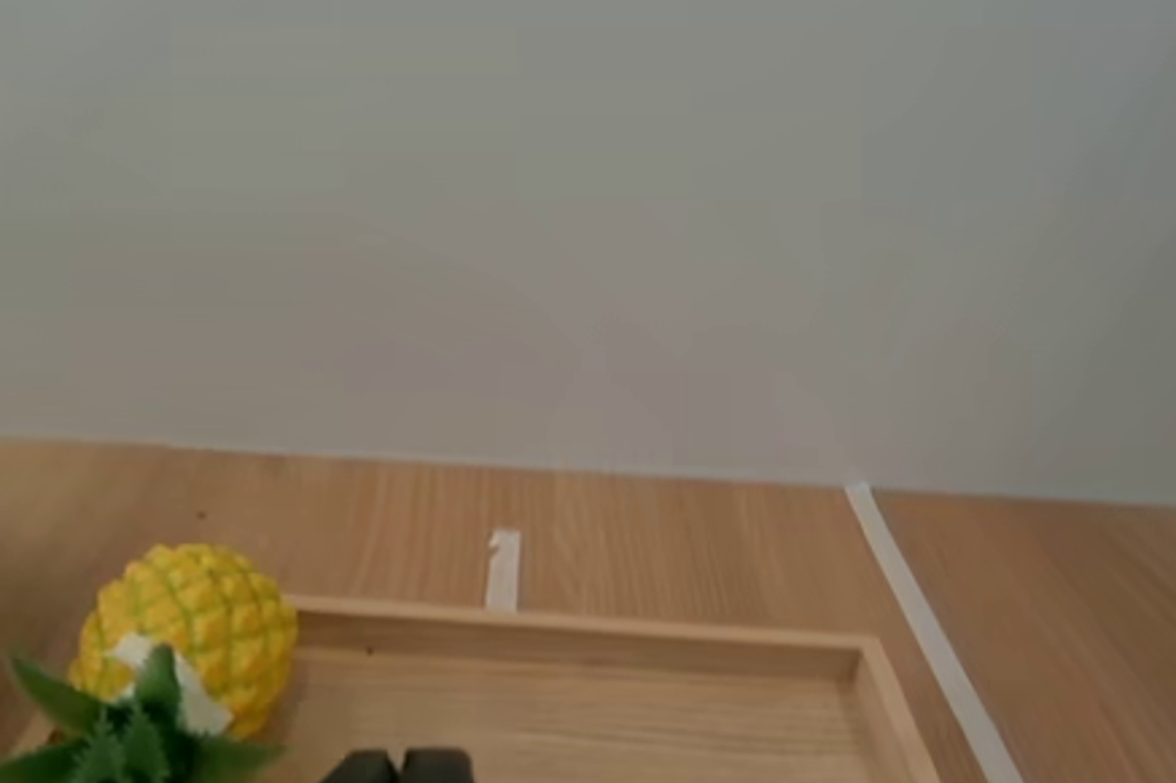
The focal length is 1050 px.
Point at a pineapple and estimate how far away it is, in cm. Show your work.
Pixel: (197, 630)
Opposite edges: (96, 601), (292, 661)
Span in pixels = √((292 − 96)² + (661 − 601)²) = 205 px
Physical span ≈ 5.6 cm
Distance from the camera = focal length × physical span / span in pixels = 1050 × 5.6 / 205 = 28.7 cm
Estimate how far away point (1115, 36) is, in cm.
39.7
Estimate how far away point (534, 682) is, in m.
0.35
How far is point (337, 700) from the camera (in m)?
0.34
